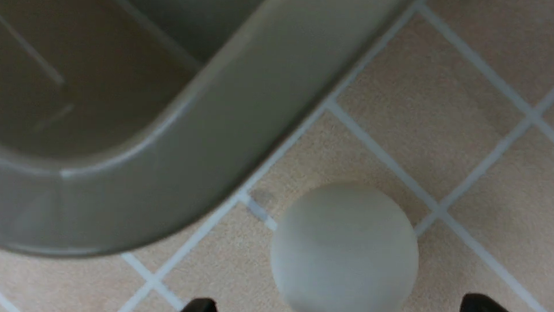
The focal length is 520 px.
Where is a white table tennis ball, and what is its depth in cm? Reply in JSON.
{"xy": [345, 247], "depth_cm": 12.2}
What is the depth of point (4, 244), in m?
0.069
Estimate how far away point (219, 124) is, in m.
0.064
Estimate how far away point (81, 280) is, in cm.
16.5
